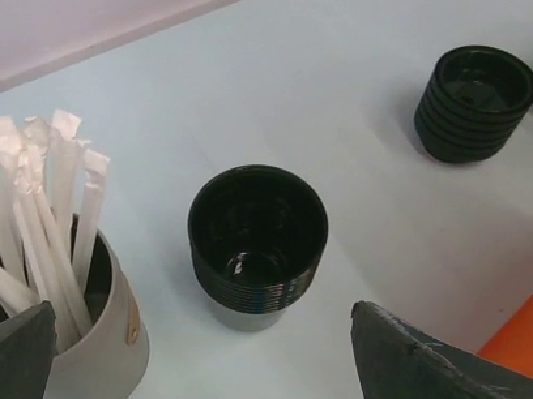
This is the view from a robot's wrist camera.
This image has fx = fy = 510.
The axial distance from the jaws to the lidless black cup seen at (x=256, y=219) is 7.2 inches.
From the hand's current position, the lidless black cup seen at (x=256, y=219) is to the right.
